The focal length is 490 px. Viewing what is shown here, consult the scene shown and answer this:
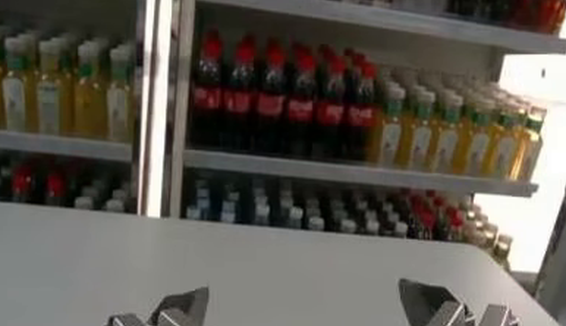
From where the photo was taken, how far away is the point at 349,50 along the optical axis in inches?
52.26

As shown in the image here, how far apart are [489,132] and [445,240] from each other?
11.22 inches

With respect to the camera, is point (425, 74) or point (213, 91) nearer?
point (213, 91)

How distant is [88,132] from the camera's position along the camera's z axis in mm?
1096

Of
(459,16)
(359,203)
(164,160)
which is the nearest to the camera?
(164,160)

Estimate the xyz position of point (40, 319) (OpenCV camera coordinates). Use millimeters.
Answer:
(-194, 125, 383)

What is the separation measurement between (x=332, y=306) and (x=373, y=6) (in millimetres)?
810

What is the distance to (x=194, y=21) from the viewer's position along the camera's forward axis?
3.389 ft

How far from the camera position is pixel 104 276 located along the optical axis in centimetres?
45.2

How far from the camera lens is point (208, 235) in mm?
557

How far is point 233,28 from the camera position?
137.3 cm

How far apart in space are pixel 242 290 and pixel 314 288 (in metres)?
0.073

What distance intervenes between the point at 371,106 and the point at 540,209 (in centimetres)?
105.7

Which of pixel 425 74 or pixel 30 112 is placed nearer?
pixel 30 112

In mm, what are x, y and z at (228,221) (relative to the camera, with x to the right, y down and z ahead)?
(-131, 139, 1156)

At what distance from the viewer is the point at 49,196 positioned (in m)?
1.113

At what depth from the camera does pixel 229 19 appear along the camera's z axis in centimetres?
136.4

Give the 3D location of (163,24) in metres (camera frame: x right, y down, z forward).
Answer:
(-0.223, -0.257, 0.928)

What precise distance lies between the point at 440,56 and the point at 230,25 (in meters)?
0.627

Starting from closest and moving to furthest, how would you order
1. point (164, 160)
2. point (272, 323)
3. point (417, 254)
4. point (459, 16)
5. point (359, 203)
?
point (272, 323), point (417, 254), point (164, 160), point (459, 16), point (359, 203)

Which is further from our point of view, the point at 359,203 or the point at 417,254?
the point at 359,203

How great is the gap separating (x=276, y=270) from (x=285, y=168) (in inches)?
24.65

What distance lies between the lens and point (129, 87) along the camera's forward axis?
107.2 centimetres
